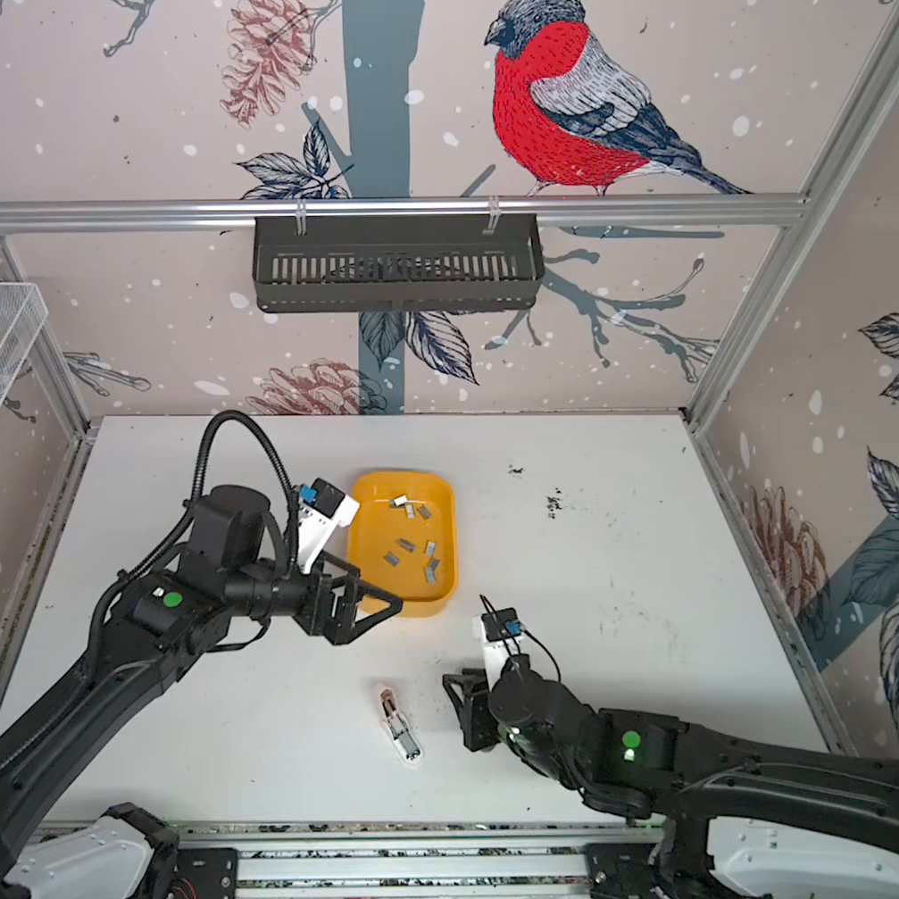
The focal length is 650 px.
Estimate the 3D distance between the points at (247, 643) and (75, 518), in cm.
60.4
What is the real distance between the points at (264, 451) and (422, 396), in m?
0.65
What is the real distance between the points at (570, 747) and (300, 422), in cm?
80.9
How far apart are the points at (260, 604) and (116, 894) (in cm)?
30.5
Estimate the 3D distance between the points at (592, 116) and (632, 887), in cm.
96.1
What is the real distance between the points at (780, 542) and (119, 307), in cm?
114.1
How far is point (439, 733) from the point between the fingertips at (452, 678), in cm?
11.6
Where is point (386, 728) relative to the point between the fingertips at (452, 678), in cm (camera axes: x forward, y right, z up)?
5.4, -7.8, -8.2
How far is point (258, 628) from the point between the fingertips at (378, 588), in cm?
14.1
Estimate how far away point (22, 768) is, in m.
0.43
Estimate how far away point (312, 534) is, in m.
0.66
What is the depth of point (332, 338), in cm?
114.7
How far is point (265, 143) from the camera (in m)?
0.90
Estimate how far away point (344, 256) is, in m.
0.96
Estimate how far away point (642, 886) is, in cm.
73.8
